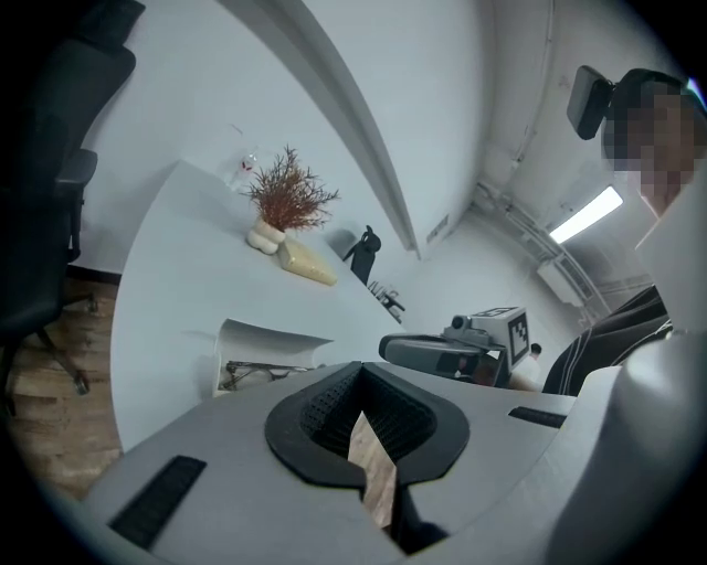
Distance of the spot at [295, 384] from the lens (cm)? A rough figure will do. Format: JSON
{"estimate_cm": 8}

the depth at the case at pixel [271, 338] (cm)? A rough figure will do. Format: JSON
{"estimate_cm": 20}

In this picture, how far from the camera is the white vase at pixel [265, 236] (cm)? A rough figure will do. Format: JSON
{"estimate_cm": 41}

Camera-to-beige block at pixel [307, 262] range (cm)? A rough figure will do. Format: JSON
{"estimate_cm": 50}

